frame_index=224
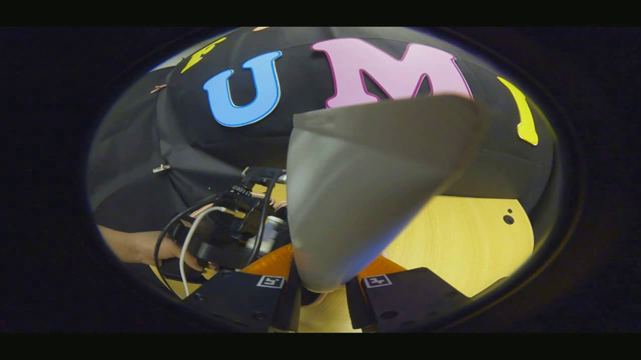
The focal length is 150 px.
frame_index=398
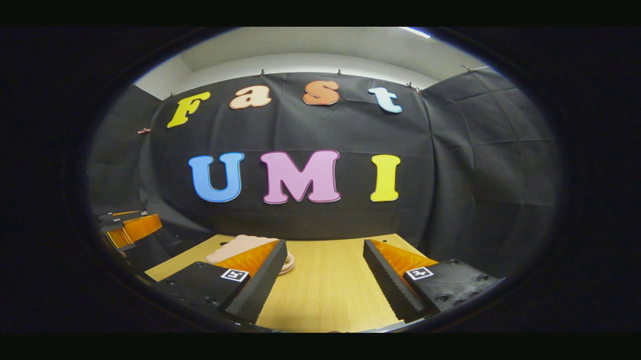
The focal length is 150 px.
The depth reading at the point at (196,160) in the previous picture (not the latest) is 0.454 m.
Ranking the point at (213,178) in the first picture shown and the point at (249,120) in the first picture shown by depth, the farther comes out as the point at (213,178) in the first picture shown.
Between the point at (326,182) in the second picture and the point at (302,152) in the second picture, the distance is 0.192 m.
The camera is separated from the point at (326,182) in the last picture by 0.684 m.
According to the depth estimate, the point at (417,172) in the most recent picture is 0.706 m from the camera.
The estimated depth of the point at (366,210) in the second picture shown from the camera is 0.731 m.
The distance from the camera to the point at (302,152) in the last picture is 0.648 m.
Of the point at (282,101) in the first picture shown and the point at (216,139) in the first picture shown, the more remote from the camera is the point at (216,139) in the first picture shown.
